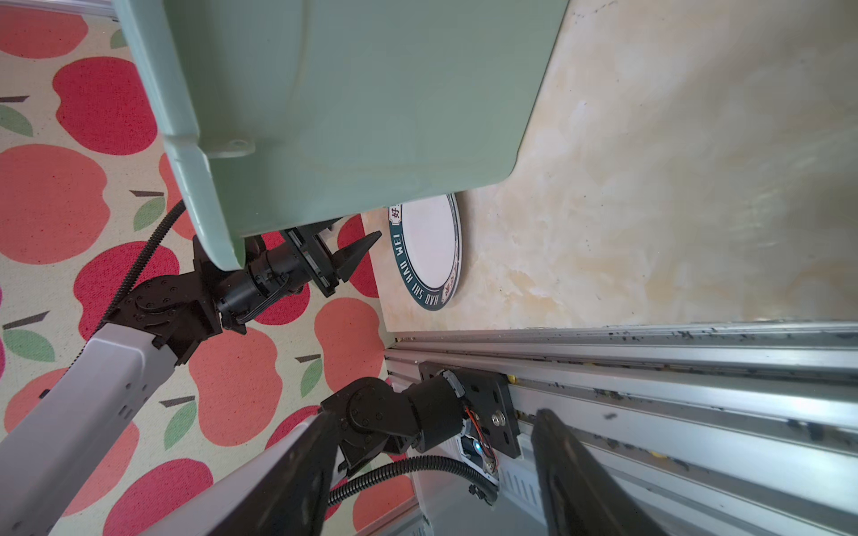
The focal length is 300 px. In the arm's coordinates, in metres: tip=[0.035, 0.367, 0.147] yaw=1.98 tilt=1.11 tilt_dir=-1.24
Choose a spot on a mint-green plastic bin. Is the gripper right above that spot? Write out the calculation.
Mint-green plastic bin: at (329, 108)
Going straight down, the gripper lands at: (665, 312)
Error right in the image ~ -0.085 m
Error up in the image ~ 0.087 m
Image right, in the arm's axes = (cos(yaw), sin(yaw)) = (cos(1.98), sin(1.98)) = (-0.398, 0.917)
Image up, in the arm's axes = (-sin(yaw), cos(yaw)) = (-0.917, -0.398)
Move = error right * image right + error up * image up = -0.085 * (-0.398, 0.917) + 0.087 * (-0.917, -0.398) = (-0.046, -0.113) m
New position = tip + move = (0.035, 0.367) + (-0.046, -0.113) = (-0.011, 0.254) m
Length of the move = sqrt((-0.046)**2 + (-0.113)**2) = 0.122 m
Lined up (within 0.02 m)? 0.122 >= 0.02, so no
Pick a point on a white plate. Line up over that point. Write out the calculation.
White plate: at (424, 220)
Going straight down, the gripper lands at: (665, 312)
Error right in the image ~ -0.245 m
Error up in the image ~ -0.018 m, after correcting for the viewing angle (in raw pixels, the point is above the landing spot)
Image right, in the arm's axes = (cos(yaw), sin(yaw)) = (cos(1.98), sin(1.98)) = (-0.398, 0.917)
Image up, in the arm's axes = (-sin(yaw), cos(yaw)) = (-0.917, -0.398)
Move = error right * image right + error up * image up = -0.245 * (-0.398, 0.917) + (-0.018) * (-0.917, -0.398) = (0.114, -0.218) m
New position = tip + move = (0.035, 0.367) + (0.114, -0.218) = (0.149, 0.149) m
Length of the move = sqrt(0.114**2 + (-0.218)**2) = 0.246 m
Already lined up (within 0.02 m)? 0.246 >= 0.02, so no
